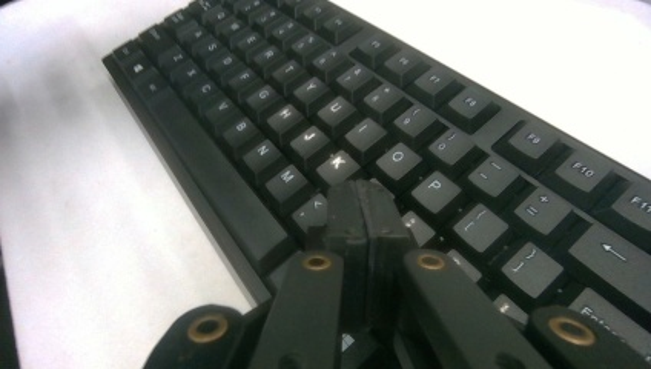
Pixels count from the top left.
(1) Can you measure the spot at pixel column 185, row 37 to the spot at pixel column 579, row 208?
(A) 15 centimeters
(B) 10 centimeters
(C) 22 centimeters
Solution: (C)
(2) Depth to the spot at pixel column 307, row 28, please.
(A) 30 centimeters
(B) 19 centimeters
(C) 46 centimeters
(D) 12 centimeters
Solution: (B)
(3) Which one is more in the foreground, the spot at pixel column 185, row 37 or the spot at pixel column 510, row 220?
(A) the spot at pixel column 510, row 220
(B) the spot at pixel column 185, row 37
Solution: (A)
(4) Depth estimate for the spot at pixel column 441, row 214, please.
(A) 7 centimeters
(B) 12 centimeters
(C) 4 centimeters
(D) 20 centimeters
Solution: (B)
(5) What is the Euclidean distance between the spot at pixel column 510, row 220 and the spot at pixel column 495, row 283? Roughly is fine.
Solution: 2 centimeters
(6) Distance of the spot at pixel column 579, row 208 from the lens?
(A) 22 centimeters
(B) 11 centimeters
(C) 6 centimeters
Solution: (B)
